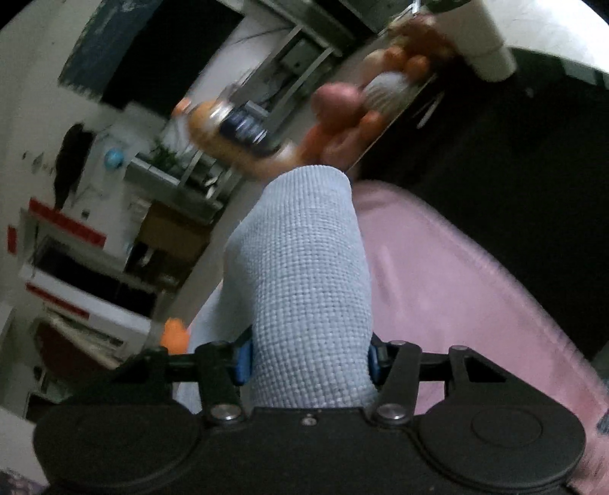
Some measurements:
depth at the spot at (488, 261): 22 centimeters
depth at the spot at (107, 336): 305 centimeters
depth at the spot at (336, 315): 10 centimeters
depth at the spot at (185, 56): 159 centimeters
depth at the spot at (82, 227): 217 centimeters
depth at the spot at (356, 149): 37 centimeters
